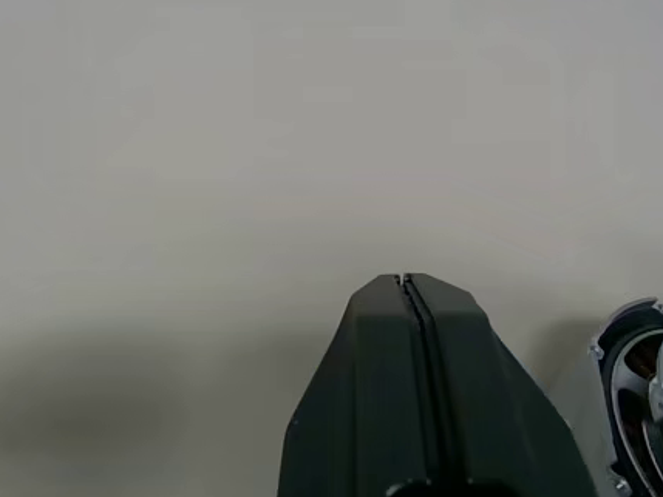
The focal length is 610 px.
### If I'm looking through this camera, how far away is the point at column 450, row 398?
It's about 63 mm away.

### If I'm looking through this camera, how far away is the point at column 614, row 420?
It's about 128 mm away.

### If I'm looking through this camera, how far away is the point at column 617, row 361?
It's about 140 mm away.

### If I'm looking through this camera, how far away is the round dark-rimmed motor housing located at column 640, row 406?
It's about 131 mm away.

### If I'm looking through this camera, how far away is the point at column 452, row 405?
It's about 62 mm away.

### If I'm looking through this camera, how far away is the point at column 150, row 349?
It's about 141 mm away.

